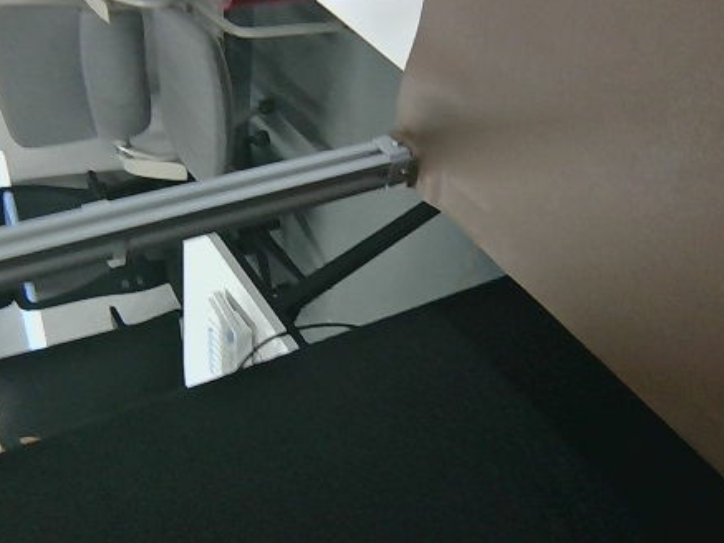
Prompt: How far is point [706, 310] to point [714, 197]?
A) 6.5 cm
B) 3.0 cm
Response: A)

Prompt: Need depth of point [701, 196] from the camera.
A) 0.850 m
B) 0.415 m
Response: B)

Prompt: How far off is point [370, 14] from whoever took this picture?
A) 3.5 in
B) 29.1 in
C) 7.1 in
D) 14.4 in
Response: B)

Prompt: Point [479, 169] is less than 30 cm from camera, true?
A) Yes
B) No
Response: B)

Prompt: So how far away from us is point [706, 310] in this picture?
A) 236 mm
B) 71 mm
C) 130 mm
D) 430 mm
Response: D)

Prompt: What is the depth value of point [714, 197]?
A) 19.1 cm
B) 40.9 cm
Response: B)

